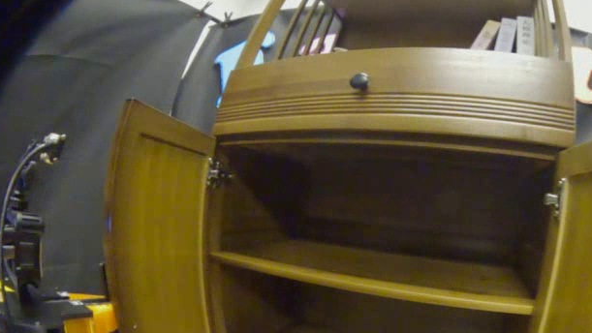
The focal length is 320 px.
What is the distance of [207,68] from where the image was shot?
107.4 centimetres

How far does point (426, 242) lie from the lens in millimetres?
614

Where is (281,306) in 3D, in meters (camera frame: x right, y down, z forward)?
(-0.059, 0.384, 0.718)

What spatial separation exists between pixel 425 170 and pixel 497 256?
0.27 metres

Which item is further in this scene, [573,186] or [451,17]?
[451,17]

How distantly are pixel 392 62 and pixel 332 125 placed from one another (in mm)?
133

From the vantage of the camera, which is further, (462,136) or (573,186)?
(462,136)

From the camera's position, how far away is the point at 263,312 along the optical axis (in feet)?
2.14

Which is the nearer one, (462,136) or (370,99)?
(462,136)

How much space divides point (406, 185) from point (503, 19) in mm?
551

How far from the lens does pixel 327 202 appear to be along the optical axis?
0.75m

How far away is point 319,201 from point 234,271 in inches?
11.25

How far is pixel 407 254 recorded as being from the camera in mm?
605

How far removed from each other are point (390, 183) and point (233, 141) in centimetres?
37.4

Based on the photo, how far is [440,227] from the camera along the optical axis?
60.8 centimetres

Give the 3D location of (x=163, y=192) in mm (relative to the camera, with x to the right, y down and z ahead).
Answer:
(-204, 28, 440)

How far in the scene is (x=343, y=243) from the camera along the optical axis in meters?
0.69

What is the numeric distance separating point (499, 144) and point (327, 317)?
2.206 ft

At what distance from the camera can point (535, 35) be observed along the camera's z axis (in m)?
0.53

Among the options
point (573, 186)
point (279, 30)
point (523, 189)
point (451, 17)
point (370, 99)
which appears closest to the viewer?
point (573, 186)

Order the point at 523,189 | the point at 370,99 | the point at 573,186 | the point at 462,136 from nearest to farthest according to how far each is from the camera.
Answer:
the point at 573,186 < the point at 462,136 < the point at 370,99 < the point at 523,189

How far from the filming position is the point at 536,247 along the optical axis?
0.34m

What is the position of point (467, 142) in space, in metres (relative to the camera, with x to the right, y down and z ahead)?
(0.200, -0.040, 0.334)
